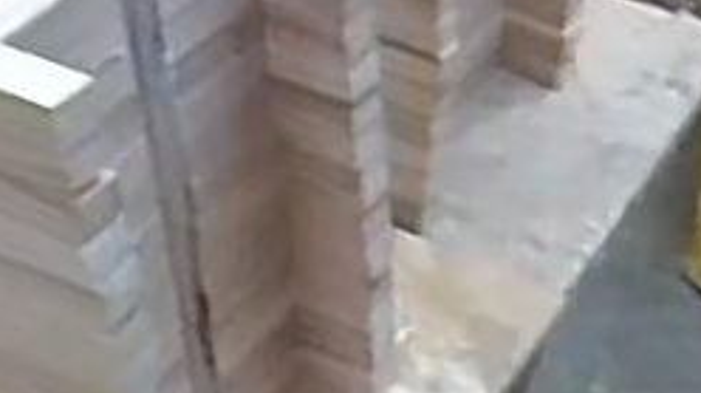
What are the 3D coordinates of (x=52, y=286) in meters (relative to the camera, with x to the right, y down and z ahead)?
(-0.096, 0.029, 0.557)

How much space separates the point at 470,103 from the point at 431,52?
0.138 m

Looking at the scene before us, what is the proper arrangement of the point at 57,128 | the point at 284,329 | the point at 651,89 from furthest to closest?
the point at 651,89 > the point at 284,329 > the point at 57,128

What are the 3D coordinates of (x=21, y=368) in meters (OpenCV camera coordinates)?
(-0.115, 0.060, 0.605)

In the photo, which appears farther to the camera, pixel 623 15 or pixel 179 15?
pixel 623 15

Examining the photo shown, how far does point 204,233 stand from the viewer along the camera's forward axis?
0.660 meters

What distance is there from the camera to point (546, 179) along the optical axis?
88.5 cm

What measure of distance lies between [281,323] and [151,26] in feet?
0.615

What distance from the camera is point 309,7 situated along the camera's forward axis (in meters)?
0.628

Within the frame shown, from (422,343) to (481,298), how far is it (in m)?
0.039

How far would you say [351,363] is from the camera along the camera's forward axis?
0.731m

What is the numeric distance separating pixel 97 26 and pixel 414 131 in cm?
26.4

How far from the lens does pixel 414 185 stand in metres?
0.825

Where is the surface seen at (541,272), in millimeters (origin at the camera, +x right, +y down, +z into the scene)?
(90, 36, 821)

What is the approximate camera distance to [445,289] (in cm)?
80.3

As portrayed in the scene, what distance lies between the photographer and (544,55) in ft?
3.021

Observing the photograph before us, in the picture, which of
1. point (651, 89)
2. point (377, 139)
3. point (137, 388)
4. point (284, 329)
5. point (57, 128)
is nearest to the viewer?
point (57, 128)

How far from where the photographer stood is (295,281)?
726mm

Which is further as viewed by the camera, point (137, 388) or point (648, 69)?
point (648, 69)

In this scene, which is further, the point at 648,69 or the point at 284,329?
the point at 648,69

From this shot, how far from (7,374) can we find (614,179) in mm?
374

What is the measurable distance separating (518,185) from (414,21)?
0.467ft

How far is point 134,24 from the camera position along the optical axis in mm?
587
